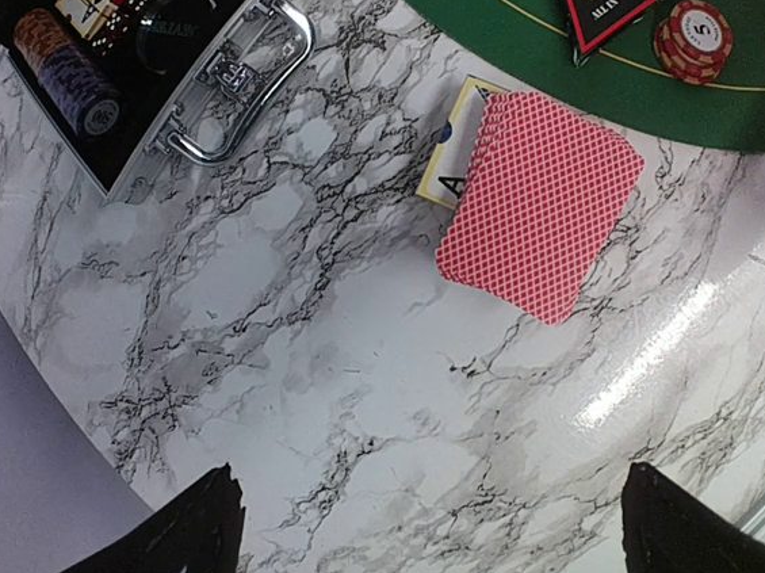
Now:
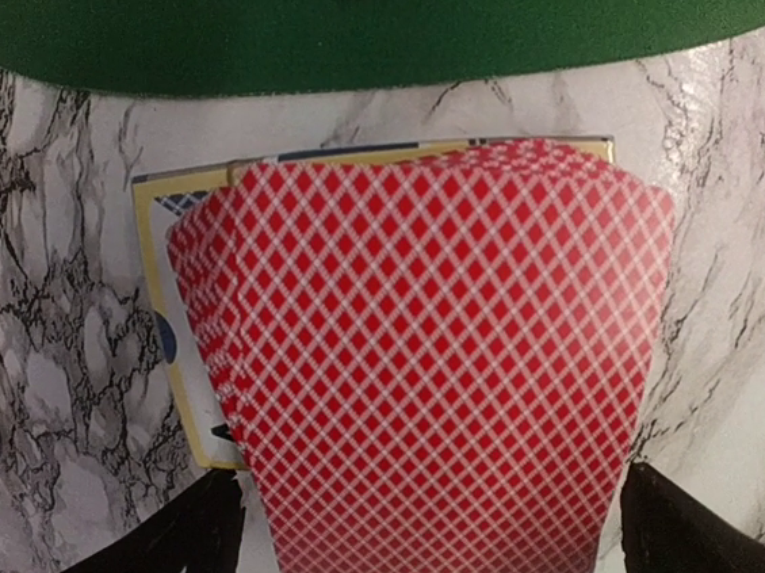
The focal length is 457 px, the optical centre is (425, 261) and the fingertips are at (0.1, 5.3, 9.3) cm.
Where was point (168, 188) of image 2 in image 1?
[482, 85]
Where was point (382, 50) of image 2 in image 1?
[569, 88]
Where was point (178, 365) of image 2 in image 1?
[445, 145]
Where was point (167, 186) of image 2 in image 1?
[482, 84]
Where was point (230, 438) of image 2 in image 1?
[446, 185]
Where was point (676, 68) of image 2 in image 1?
[673, 148]
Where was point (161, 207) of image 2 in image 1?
[476, 90]
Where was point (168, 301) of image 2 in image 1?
[457, 121]
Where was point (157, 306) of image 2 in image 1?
[451, 120]
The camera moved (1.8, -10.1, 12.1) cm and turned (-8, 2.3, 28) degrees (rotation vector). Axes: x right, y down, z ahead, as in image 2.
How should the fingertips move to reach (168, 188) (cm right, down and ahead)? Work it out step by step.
Match in image 1: (482, 85)
Lens distortion: too large to triangulate
Depth ≈ 7.5 cm
Right of the camera ≈ -4.8 cm
Down from the camera ≈ -1.3 cm
From the fingertips = (right, down, depth) − fingertips = (-4.8, -1.3, 7.5) − (0.1, 5.3, 9.3) = (-4.9, -6.6, -1.8) cm
Between the fingers? no
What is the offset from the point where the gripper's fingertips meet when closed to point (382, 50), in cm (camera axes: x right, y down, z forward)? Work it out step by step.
Match in image 1: (569, 88)
Lens distortion: too large to triangulate
Depth ≈ 8.7 cm
Right of the camera ≈ -0.9 cm
Down from the camera ≈ -4.3 cm
From the fingertips = (right, down, depth) − fingertips = (-0.9, -4.3, 8.7) − (0.1, 5.3, 9.3) = (-1.0, -9.6, -0.6) cm
Between the fingers? no
